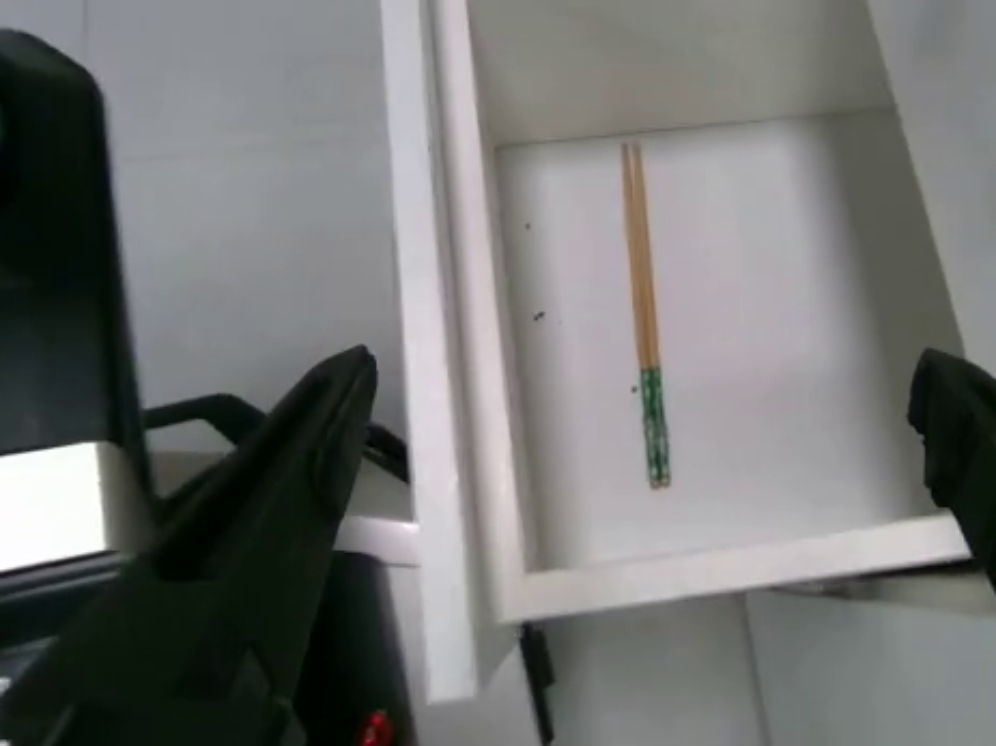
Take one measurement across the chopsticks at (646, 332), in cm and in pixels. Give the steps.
Actual span ≈ 24.6 cm
Edge pixels: (629, 142), (660, 487)
Apparent span = √((660 - 629)² + (487 - 142)²) = 346 px
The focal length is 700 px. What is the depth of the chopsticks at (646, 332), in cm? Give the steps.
Distance from the camera = focal length × actual span / apparent span = 700 × 24.6 / 346 = 49.8 cm
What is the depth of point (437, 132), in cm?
34.5
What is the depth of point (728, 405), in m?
0.45
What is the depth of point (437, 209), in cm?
31.5
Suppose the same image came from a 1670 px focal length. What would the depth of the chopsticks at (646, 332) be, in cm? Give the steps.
Distance from the camera = focal length × actual span / apparent span = 1670 × 24.6 / 346 = 118.7 cm
